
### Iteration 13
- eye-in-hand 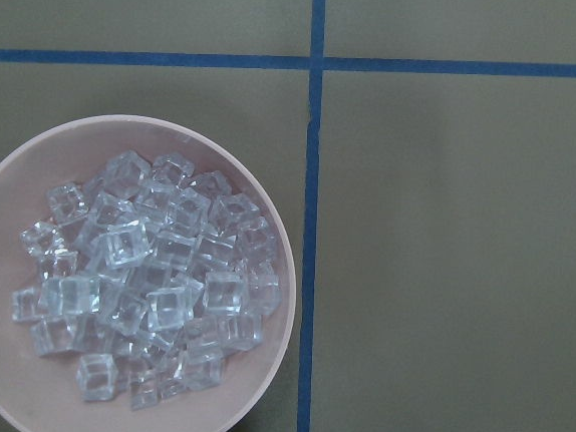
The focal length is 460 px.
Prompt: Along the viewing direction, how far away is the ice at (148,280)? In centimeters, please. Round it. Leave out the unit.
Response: 31

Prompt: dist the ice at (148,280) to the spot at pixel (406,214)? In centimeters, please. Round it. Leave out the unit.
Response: 19

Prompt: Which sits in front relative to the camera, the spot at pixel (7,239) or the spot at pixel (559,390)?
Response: spot at pixel (7,239)


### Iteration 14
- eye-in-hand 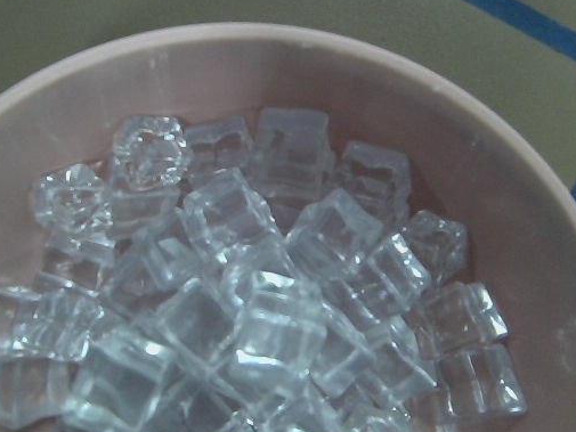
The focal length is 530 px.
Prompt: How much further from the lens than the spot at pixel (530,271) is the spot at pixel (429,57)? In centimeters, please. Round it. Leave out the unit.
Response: 6

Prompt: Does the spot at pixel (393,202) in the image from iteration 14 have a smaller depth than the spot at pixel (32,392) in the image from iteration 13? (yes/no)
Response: Yes.

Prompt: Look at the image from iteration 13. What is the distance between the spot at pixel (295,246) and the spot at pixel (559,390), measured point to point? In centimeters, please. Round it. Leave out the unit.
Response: 23

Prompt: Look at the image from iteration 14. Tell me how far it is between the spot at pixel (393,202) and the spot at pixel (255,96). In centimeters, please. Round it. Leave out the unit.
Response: 6

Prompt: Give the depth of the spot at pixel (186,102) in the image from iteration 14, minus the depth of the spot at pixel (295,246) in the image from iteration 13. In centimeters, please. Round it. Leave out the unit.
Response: -20

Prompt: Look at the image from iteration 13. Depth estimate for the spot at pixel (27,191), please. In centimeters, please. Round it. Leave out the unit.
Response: 30

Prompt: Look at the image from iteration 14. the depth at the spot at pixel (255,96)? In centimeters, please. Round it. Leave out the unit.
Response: 16

